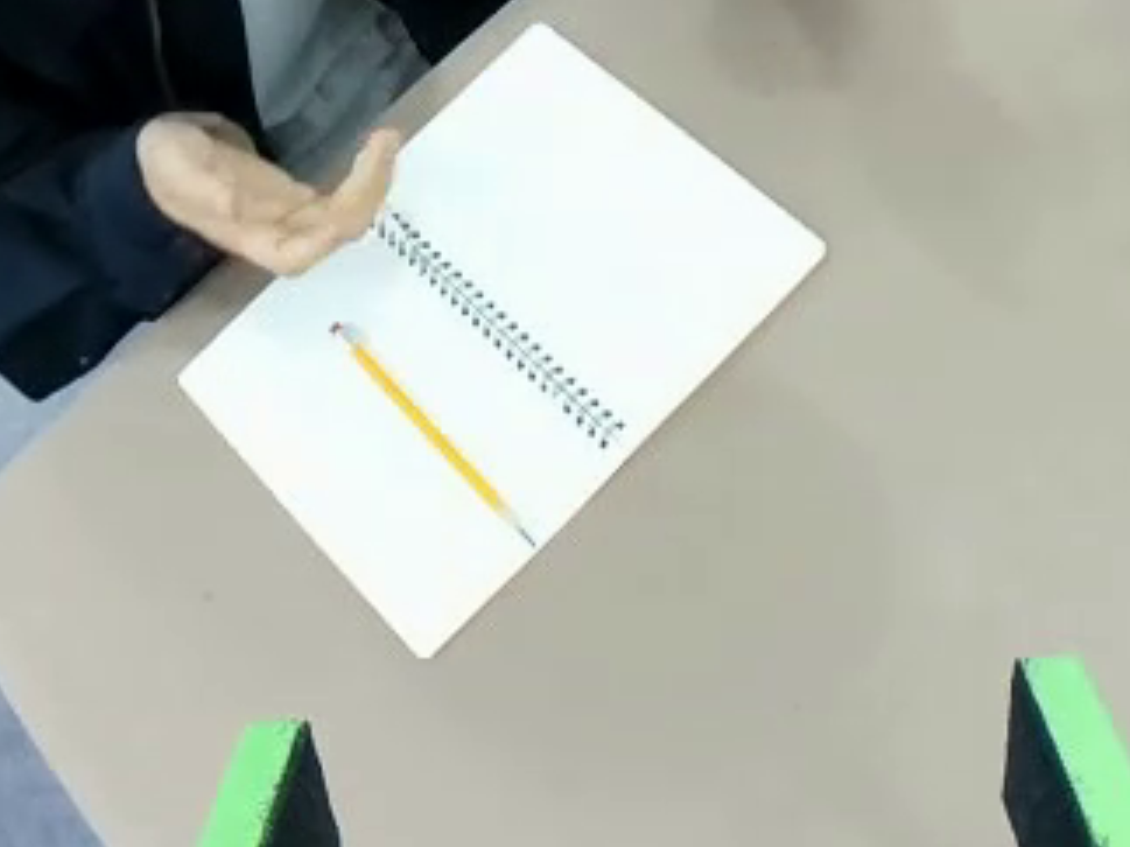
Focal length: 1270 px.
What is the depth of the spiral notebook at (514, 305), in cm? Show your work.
True size ≈ 28.0 cm
Edges: (299, 524), (685, 133)
Size in the image = √((685 − 299)² + (524 − 133)²) = 549 px
Distance from the camera = focal length × true size / size in the image = 1270 × 28.0 / 549 = 64.8 cm
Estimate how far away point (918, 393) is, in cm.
58.1
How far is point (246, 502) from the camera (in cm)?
63.5
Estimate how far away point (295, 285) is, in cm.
66.7
